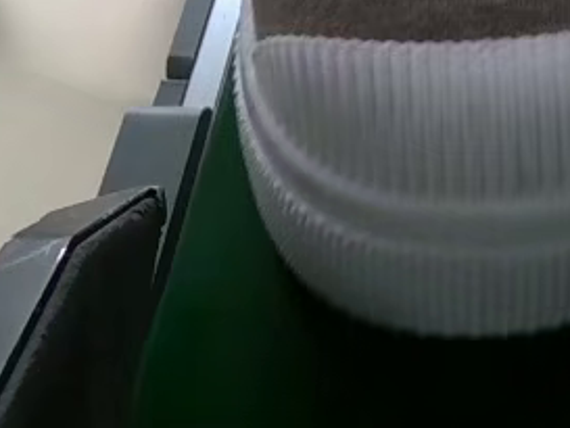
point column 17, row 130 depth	0.222 m
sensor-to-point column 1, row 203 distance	0.210 m
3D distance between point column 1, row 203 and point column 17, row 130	0.023 m
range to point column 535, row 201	0.078 m
